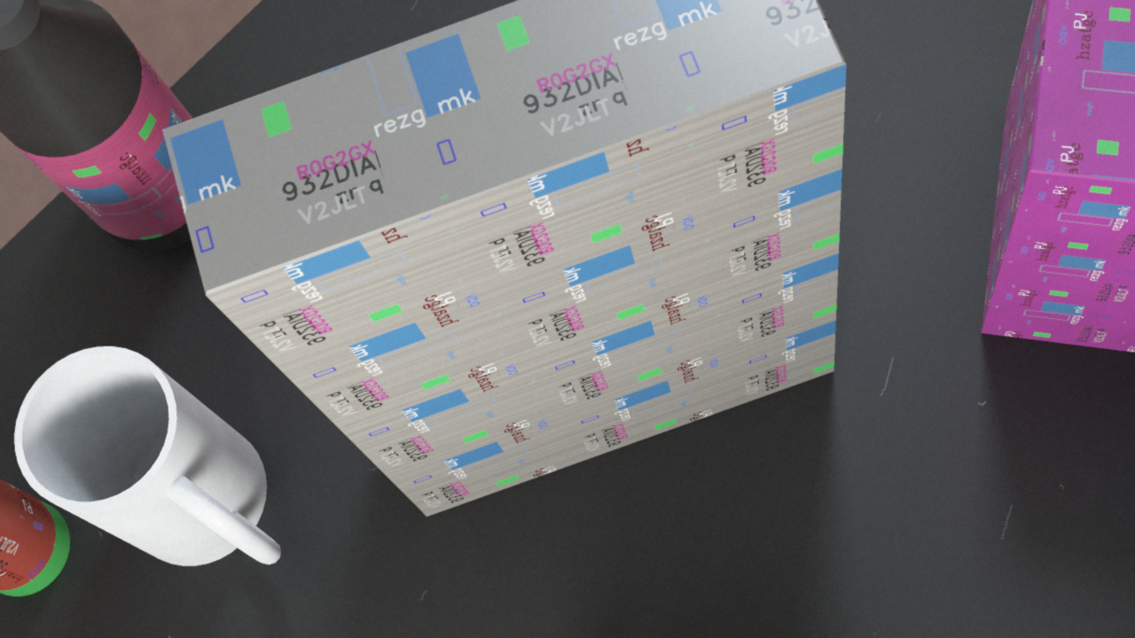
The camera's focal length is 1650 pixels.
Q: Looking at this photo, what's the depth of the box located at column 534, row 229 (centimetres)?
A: About 48.5 cm.
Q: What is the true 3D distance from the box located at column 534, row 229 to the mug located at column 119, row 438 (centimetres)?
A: About 30.4 cm.
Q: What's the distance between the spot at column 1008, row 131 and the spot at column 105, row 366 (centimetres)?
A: About 38.7 cm.
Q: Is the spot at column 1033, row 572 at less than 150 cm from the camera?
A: Yes.
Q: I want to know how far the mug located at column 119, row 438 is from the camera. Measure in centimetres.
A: About 71.4 cm.
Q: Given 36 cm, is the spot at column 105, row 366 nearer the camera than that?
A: No.
